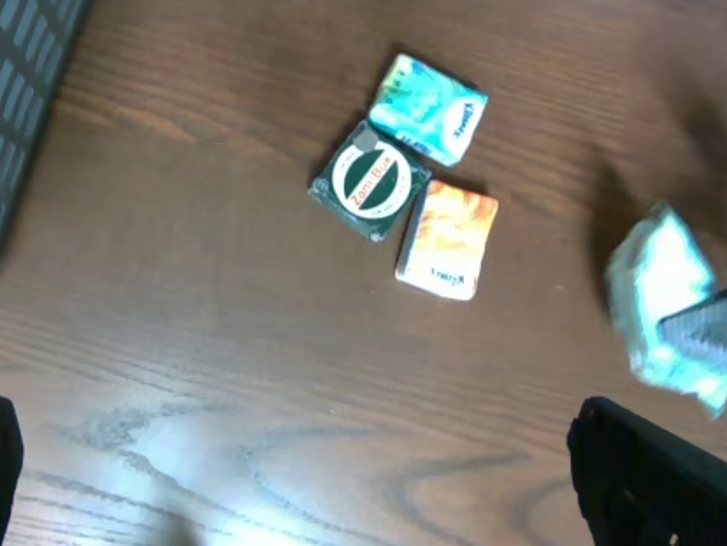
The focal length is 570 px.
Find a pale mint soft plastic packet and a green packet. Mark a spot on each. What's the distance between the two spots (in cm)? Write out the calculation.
Pale mint soft plastic packet: pixel (659, 273), depth ≈ 34.4 cm
Green packet: pixel (369, 183), depth ≈ 40.0 cm
Gap across the image ≈ 17.9 cm
Depth gap = 40.0 − 34.4 = 5.6 cm
Total distance = √(gap across the image² + depth gap²) = √(17.9² + 5.6²) = 18.8 cm
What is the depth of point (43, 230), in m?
0.405
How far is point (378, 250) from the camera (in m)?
0.424
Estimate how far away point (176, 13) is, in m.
0.427
